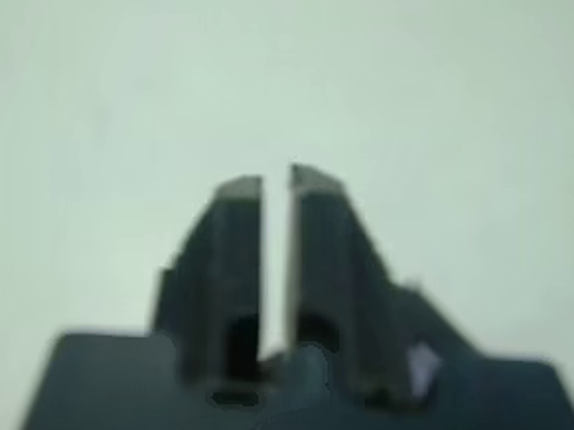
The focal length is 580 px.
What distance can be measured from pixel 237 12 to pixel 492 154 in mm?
150

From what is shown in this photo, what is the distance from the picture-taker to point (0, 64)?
0.821 ft

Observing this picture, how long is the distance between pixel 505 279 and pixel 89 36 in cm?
21.2

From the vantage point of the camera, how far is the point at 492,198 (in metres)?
0.223

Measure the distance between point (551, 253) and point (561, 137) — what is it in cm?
7.4

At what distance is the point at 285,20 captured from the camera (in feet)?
1.001

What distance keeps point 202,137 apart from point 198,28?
0.087 meters

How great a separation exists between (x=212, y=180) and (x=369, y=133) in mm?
73

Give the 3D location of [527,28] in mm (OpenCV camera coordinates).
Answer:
(132, -102, 328)

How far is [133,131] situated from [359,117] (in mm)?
95

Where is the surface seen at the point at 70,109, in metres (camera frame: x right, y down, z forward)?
(-0.087, -0.043, 0.233)

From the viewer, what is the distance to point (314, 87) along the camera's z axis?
264 mm

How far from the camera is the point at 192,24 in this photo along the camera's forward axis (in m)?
0.291

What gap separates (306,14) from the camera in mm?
311

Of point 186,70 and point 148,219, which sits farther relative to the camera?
point 186,70

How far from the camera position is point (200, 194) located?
207 mm

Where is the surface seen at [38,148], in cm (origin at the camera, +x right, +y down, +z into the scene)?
(-9.2, -2.5, 21.4)

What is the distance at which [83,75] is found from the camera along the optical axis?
0.825ft

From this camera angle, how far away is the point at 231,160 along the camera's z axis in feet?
0.727
